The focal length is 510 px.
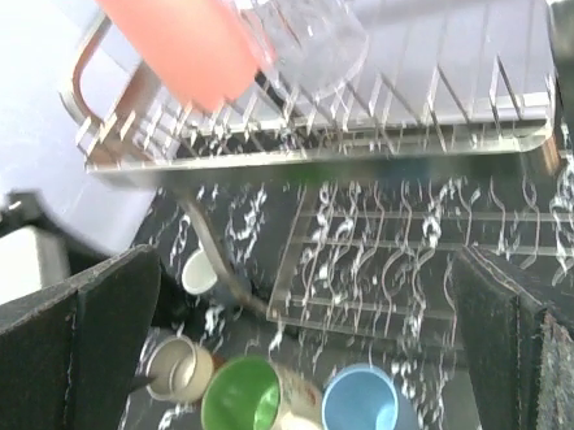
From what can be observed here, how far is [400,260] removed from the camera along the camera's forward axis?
0.66 m

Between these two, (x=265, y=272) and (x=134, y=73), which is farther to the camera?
(x=265, y=272)

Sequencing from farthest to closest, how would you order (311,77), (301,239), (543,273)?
1. (301,239)
2. (543,273)
3. (311,77)

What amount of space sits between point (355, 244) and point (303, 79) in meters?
0.37

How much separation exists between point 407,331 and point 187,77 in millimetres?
388

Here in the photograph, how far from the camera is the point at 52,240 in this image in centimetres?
27.6

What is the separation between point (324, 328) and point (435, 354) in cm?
15.3

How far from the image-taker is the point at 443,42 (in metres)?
0.63

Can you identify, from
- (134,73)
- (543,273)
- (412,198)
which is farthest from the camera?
(412,198)

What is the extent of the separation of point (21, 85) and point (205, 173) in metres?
0.62

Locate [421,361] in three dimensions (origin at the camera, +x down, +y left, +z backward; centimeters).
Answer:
(16.9, -15.5, -58.1)

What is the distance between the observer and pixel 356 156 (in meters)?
0.28

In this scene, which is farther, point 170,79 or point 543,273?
point 543,273

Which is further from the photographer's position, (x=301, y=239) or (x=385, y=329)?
(x=301, y=239)

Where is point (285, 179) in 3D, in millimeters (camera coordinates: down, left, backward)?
(-23, 1, -333)

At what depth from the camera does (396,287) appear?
641 mm

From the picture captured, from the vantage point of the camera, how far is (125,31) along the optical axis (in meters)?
0.39

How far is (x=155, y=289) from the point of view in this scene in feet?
0.49

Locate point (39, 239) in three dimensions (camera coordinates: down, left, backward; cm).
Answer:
(1.2, 12.3, -26.6)

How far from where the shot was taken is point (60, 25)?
0.86 meters

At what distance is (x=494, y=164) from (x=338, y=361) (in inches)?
17.30

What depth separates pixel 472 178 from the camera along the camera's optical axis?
0.27m

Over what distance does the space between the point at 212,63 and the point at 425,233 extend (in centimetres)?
37.8
